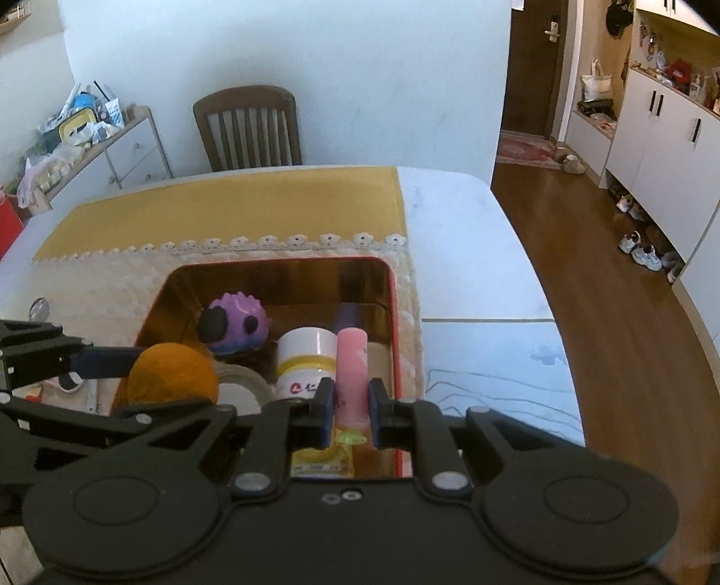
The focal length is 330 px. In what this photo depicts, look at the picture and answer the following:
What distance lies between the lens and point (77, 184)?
65.9 cm

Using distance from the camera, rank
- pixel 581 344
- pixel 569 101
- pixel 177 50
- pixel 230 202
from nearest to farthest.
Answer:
pixel 230 202, pixel 177 50, pixel 581 344, pixel 569 101

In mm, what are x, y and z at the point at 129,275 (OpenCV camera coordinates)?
(-277, -40, 348)

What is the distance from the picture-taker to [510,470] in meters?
0.06

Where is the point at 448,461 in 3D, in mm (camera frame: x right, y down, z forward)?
(20, 33, 64)

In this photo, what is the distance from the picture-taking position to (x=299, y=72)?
0.88 m

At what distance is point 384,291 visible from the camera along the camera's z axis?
0.25 metres

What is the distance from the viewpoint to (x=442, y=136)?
1.04m

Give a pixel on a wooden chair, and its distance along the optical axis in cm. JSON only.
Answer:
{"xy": [250, 128], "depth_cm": 100.0}

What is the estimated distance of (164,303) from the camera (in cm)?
23.9

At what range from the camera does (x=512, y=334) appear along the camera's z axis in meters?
0.27

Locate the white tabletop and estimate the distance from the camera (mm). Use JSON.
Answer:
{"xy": [459, 252], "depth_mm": 336}

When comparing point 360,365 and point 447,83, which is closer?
point 360,365

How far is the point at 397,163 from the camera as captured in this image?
1138 mm

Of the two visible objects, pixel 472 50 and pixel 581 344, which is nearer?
pixel 472 50

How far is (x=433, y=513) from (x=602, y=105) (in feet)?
9.81

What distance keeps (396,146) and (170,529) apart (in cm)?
122.2

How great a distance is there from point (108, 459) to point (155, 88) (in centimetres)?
134.4

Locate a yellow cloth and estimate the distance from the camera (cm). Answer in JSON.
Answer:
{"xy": [225, 207], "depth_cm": 41.6}

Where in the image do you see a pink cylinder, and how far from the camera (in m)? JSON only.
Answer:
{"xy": [352, 374], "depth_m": 0.141}

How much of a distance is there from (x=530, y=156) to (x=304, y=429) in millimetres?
2660
